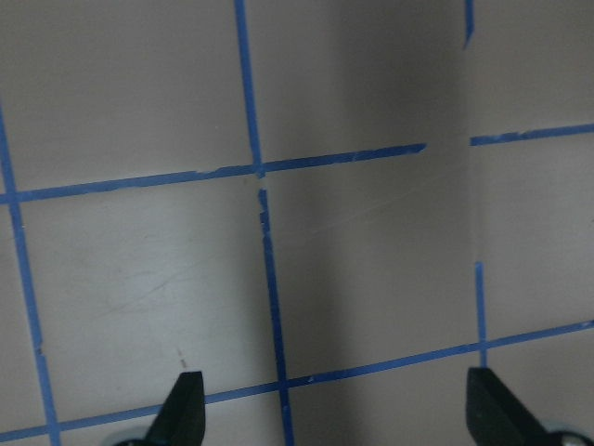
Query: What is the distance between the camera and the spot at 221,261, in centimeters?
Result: 45.3 centimeters
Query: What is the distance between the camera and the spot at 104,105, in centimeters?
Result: 41.8 centimeters
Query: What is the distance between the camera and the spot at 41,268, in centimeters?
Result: 42.6 centimeters
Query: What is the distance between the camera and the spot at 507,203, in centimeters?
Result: 49.8 centimeters
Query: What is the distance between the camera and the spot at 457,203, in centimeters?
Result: 48.8 centimeters
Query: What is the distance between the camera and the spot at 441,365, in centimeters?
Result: 50.8 centimeters
